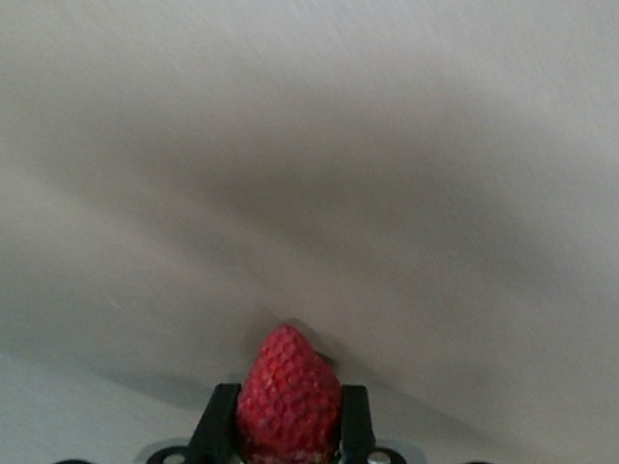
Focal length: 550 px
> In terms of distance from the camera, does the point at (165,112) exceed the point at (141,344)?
No
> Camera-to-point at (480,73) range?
Approx. 5.1 inches
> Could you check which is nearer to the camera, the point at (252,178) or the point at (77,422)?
The point at (252,178)
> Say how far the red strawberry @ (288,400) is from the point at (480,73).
Approx. 3.7 inches
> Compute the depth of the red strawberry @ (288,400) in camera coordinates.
Approx. 5.6 inches
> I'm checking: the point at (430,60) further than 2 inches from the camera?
Yes
